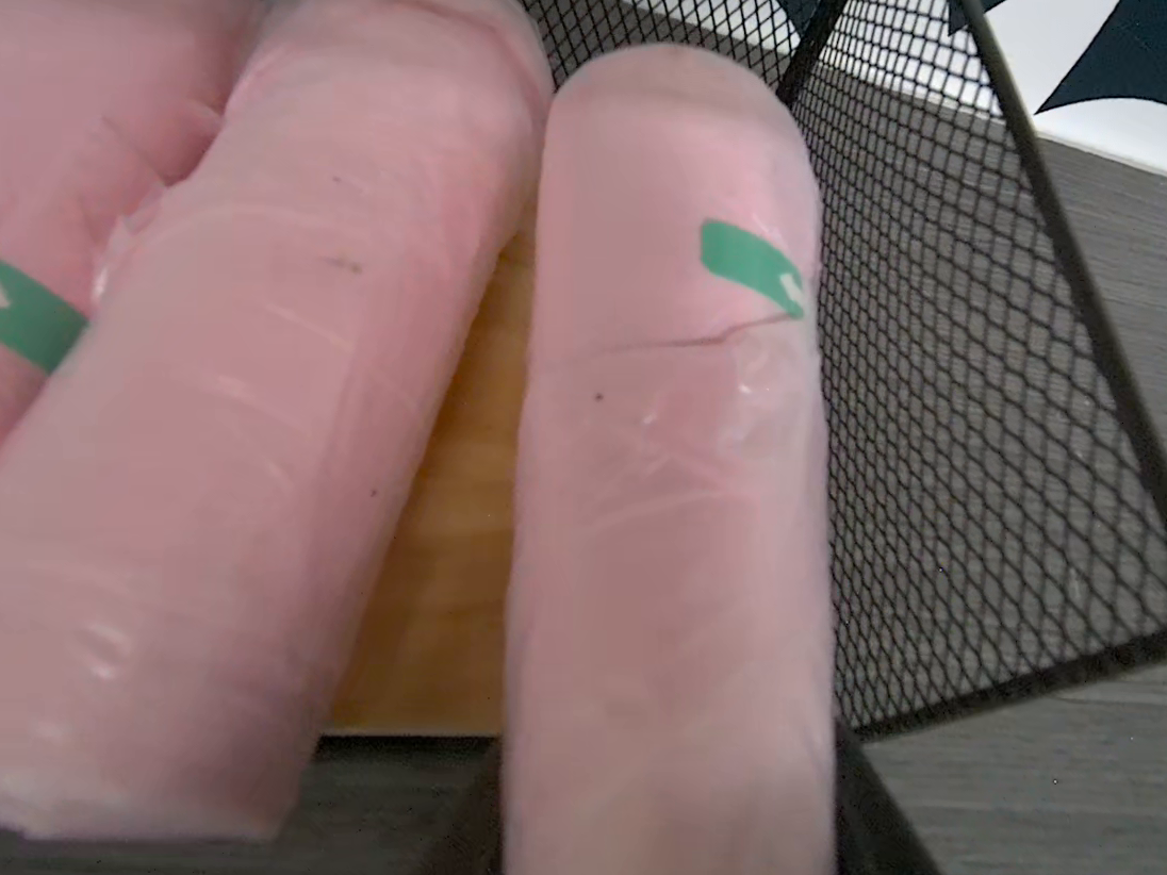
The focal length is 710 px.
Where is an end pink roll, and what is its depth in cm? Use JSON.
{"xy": [98, 673], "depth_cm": 7.5}
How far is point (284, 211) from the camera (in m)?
0.10
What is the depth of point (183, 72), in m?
0.12
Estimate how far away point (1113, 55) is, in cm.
31.5
